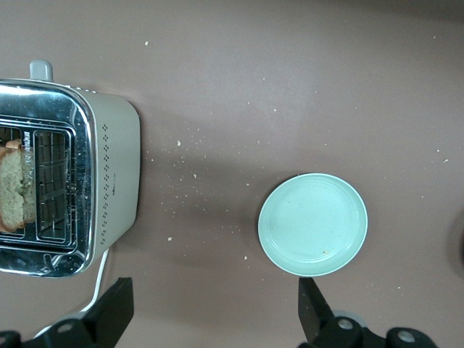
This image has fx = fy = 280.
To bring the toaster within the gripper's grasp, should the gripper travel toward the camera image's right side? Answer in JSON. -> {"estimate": "no"}
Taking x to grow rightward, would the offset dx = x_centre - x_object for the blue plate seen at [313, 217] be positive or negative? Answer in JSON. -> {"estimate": "negative"}
